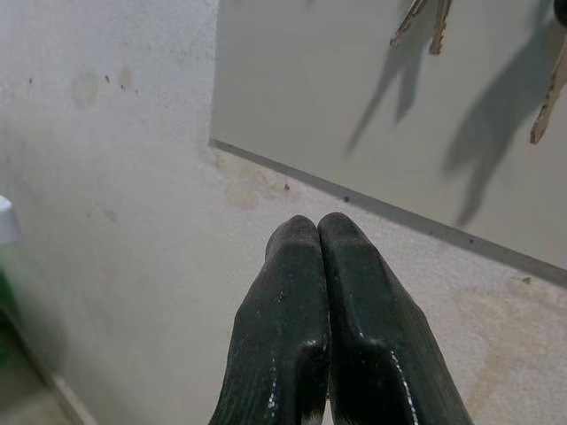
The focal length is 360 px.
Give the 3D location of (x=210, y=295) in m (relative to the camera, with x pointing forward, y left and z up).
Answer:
(0.386, 0.079, -0.095)

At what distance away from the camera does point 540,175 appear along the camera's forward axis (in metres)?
0.18

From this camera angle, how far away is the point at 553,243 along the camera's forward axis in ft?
0.60

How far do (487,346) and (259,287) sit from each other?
209mm

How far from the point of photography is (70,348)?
31.93 inches

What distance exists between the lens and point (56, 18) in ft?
1.46

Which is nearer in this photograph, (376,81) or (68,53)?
(376,81)

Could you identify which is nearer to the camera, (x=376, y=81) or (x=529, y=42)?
(x=529, y=42)

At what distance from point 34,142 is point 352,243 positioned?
2.236ft

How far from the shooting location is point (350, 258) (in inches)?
2.81

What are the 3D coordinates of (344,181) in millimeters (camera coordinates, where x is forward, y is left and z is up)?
(247, -41, 17)

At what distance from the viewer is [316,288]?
0.07 m

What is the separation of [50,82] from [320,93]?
0.45m

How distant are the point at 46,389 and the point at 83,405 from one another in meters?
0.17

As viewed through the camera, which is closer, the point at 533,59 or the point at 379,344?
the point at 379,344

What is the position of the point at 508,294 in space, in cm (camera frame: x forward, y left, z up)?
(20.3, -12.7, -4.9)

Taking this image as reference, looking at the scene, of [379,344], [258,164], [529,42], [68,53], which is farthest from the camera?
[68,53]

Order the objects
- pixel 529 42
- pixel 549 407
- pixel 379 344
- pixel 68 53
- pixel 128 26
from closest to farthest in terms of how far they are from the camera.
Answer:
pixel 379 344, pixel 529 42, pixel 549 407, pixel 128 26, pixel 68 53

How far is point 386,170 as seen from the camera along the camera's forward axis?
8.91 inches

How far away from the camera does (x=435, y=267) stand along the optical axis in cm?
22.4

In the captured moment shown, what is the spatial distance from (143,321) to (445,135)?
472mm

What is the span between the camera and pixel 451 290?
222 mm

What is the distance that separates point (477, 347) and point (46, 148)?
0.63m
